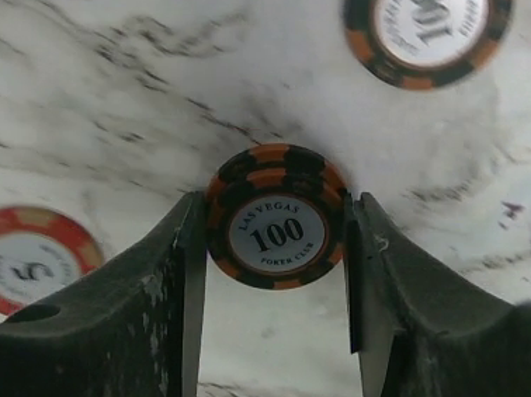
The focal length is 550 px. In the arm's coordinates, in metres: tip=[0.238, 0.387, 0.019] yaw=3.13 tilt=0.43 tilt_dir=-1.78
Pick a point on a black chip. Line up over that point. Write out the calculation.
Black chip: pixel (276, 236)
Going straight down, the gripper lands at: (288, 206)
Error right in the picture: about -0.004 m
Error up in the picture: about -0.004 m
Picture right, in the arm's axes = (cos(yaw), sin(yaw)) = (cos(3.13), sin(3.13)) = (-1.000, 0.012)
Picture up, in the arm's axes = (-sin(yaw), cos(yaw)) = (-0.012, -1.000)
Move = error right * picture right + error up * picture up = -0.004 * (-1.000, 0.012) + (-0.004) * (-0.012, -1.000) = (0.004, 0.004) m
New position = tip + move = (0.238, 0.387) + (0.004, 0.004) = (0.242, 0.391) m
Length of the move = sqrt(0.004^2 + 0.004^2) = 0.006 m
Lined up before the move (within 0.02 m)? 0.006 < 0.02, so yes
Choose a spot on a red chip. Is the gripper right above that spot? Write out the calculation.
Red chip: pixel (27, 258)
Going straight down, the gripper lands at: (288, 206)
Error right in the picture: about -0.074 m
Error up in the picture: about -0.015 m
Picture right, in the arm's axes = (cos(yaw), sin(yaw)) = (cos(3.13), sin(3.13)) = (-1.000, 0.012)
Picture up, in the arm's axes = (-sin(yaw), cos(yaw)) = (-0.012, -1.000)
Move = error right * picture right + error up * picture up = -0.074 * (-1.000, 0.012) + (-0.015) * (-0.012, -1.000) = (0.074, 0.014) m
New position = tip + move = (0.238, 0.387) + (0.074, 0.014) = (0.312, 0.401) m
Length of the move = sqrt(0.074^2 + 0.014^2) = 0.075 m
Lined up (within 0.02 m)? 0.075 >= 0.02, so no
